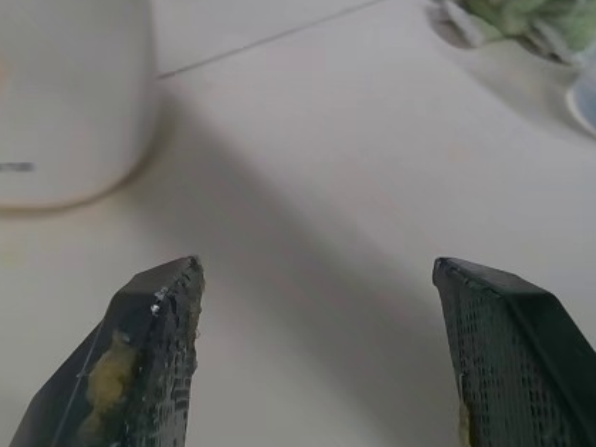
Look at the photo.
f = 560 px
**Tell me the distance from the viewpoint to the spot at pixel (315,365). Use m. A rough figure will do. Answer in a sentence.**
I'd estimate 0.24 m.

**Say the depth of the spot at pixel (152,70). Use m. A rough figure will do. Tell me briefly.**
Approximately 0.29 m.

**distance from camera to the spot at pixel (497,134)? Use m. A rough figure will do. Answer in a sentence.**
It's 0.39 m away.

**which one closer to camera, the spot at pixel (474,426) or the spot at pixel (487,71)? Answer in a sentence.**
The spot at pixel (474,426) is in front.

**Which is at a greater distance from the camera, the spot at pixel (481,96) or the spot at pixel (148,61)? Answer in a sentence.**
The spot at pixel (481,96) lies farther out.

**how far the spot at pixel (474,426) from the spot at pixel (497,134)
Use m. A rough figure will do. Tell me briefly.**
Estimated: 0.33 m.

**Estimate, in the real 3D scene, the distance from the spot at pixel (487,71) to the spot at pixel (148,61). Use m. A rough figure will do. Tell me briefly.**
Approximately 0.27 m.

